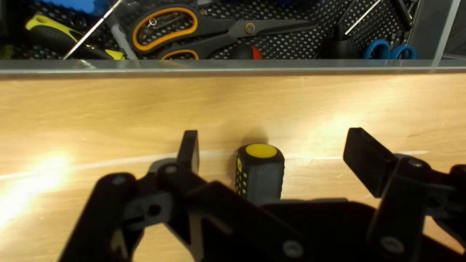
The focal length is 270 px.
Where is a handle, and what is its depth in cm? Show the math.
Pixel: (263, 178)
Opposite edges: (235, 171), (283, 175)
Span in pixels = √((283 - 235)² + (175 - 171)²) = 48 px
Actual span ≈ 3.3 cm
Distance from the camera = focal length × actual span / span in pixels = 270 × 3.3 / 48 = 18.6 cm
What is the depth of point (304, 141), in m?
0.20
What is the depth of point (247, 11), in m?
0.27
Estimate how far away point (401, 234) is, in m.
0.07
